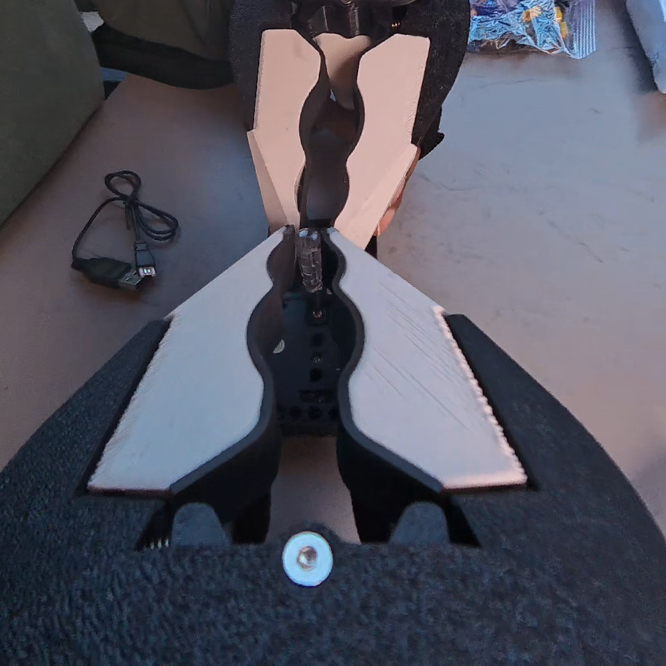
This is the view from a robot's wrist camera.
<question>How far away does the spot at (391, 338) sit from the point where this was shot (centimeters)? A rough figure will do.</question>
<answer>9</answer>
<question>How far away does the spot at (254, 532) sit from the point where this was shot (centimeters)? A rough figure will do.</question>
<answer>19</answer>
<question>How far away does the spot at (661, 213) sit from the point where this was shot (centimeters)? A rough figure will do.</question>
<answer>23</answer>
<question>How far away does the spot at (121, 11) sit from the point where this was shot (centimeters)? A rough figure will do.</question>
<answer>31</answer>
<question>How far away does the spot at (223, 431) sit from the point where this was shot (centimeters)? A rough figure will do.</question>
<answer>7</answer>
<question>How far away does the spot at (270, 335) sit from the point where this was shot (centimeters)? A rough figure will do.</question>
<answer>10</answer>
